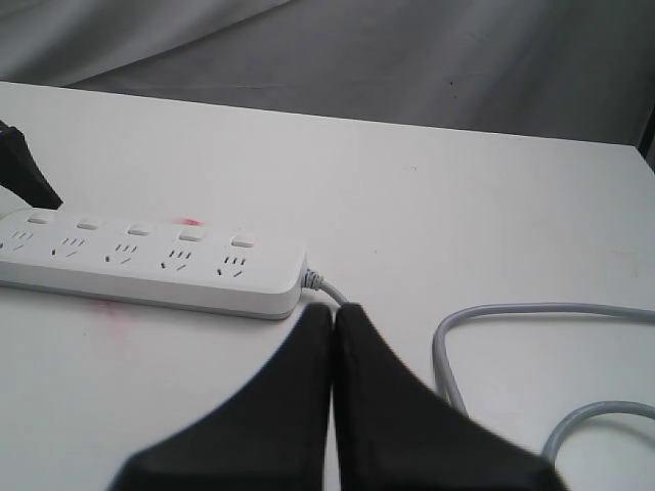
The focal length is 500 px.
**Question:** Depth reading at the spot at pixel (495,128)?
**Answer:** 124.4 cm

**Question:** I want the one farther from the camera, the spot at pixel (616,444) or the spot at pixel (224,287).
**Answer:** The spot at pixel (224,287)

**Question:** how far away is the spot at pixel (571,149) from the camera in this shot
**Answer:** 63.8 cm

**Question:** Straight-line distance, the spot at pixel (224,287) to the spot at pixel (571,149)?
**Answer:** 49.1 cm

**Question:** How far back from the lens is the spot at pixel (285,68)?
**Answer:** 120.6 cm

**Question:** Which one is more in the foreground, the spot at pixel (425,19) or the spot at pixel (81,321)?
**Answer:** The spot at pixel (81,321)

